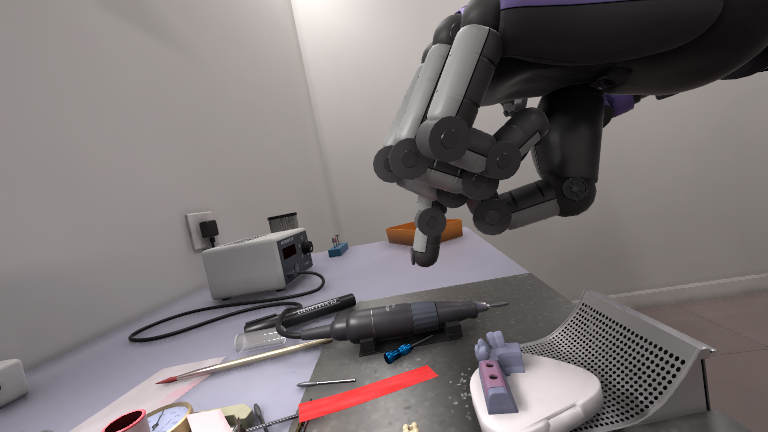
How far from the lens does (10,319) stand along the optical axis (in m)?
0.369

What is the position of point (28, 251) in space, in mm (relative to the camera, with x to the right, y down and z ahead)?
(-472, 47, 397)

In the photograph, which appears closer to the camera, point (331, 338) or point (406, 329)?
point (406, 329)

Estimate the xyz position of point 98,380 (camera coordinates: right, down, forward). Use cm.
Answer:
(-29.4, 17.0, 30.8)

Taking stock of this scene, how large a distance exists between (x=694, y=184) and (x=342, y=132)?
201.7 cm

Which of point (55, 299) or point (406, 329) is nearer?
point (406, 329)

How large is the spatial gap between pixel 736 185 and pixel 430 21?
6.313 feet

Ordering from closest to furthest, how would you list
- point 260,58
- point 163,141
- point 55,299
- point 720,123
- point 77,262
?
1. point 55,299
2. point 77,262
3. point 163,141
4. point 260,58
5. point 720,123

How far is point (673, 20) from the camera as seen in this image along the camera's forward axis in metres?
0.141

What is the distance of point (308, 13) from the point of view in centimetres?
178.3

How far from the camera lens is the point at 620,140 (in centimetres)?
167.9

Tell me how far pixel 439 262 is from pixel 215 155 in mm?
683

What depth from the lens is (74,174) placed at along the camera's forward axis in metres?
0.468

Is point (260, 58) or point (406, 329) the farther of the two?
point (260, 58)

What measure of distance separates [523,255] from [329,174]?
127.6cm

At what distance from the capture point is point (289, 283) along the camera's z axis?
53.0 cm

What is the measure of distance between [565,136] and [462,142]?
114 millimetres

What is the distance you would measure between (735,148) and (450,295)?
2.281 m

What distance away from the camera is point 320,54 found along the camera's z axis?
1.798 metres

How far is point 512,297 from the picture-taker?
31.5 centimetres

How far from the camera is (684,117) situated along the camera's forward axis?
1.637 meters

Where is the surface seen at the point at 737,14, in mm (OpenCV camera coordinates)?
(171, -97, 144)

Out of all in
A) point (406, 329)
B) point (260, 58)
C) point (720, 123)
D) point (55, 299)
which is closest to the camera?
point (406, 329)
